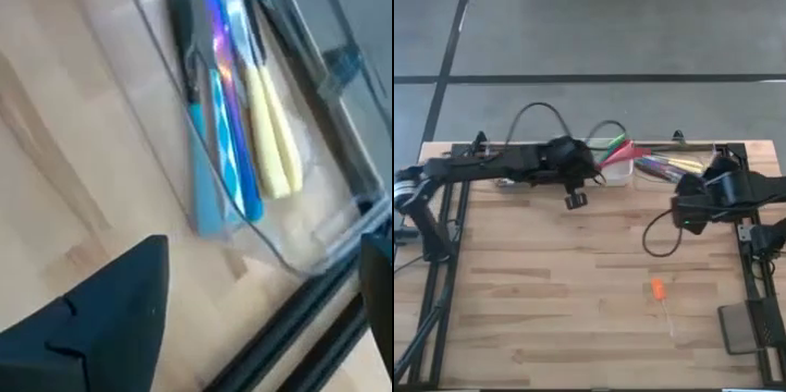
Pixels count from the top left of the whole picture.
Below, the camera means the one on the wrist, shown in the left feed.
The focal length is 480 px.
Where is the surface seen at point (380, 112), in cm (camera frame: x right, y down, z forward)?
(70.1, -31.7, 175.4)

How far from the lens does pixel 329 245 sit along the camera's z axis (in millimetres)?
436

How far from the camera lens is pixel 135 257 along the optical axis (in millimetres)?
92

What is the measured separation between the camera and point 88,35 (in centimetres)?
33.2

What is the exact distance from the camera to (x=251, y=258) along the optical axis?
39.8 centimetres

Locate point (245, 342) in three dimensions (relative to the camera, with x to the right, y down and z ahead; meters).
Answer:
(0.041, 0.119, 0.392)

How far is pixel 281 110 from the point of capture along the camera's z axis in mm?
406

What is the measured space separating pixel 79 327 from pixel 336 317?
40.5 cm

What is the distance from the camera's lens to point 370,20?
1744 millimetres

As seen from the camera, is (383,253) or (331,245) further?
(331,245)

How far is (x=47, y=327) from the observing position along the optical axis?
0.218ft

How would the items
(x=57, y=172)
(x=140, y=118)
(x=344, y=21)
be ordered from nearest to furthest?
(x=57, y=172) → (x=140, y=118) → (x=344, y=21)

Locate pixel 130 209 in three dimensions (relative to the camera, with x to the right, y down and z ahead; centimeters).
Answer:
(-4.6, 0.9, 34.4)

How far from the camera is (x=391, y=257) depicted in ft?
0.292

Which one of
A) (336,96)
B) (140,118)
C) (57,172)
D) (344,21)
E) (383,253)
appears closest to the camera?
(383,253)

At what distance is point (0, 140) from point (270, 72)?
22.8cm

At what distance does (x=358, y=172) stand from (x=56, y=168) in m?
0.275

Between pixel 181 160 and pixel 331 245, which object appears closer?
pixel 181 160

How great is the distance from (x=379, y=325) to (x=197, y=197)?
277mm

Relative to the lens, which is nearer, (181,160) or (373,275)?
(373,275)

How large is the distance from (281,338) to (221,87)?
20.9 centimetres

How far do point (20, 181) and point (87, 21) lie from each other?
0.119 m

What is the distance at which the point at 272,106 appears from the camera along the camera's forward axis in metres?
0.401
